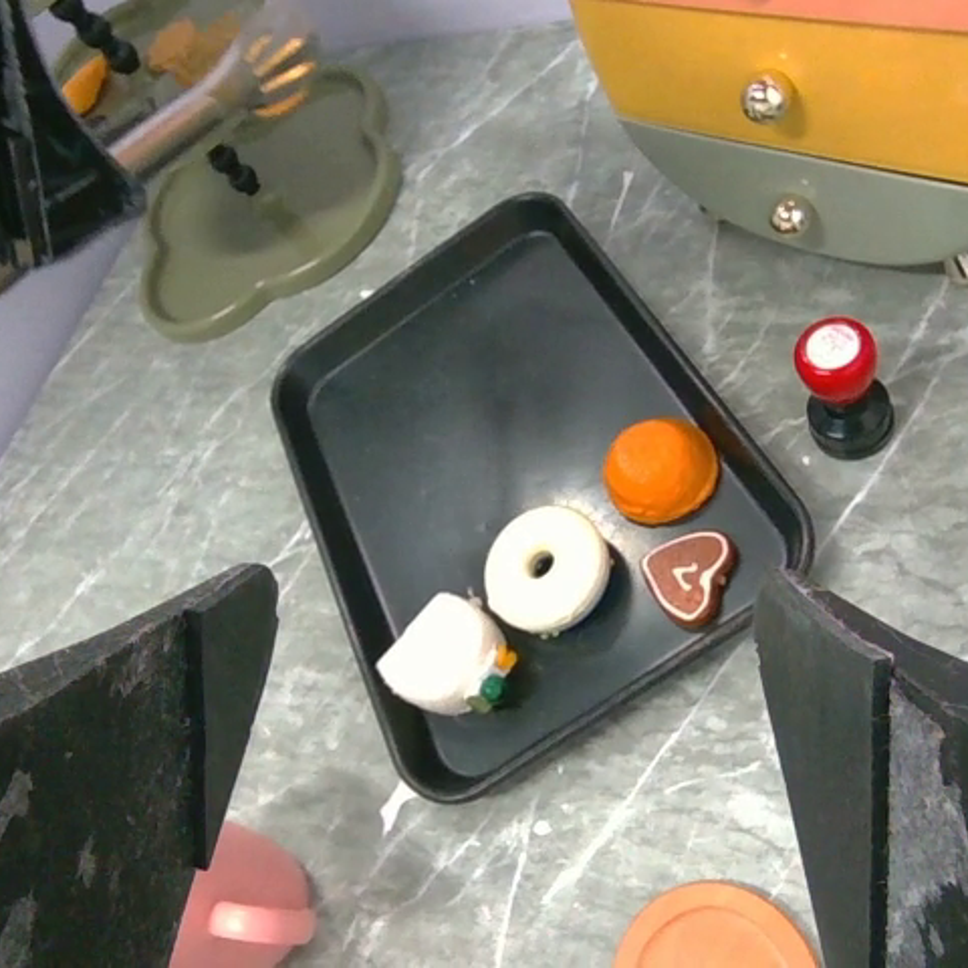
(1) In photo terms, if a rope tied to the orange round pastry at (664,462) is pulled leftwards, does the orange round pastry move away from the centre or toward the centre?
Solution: toward the centre
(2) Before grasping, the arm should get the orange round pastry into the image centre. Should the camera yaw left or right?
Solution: right
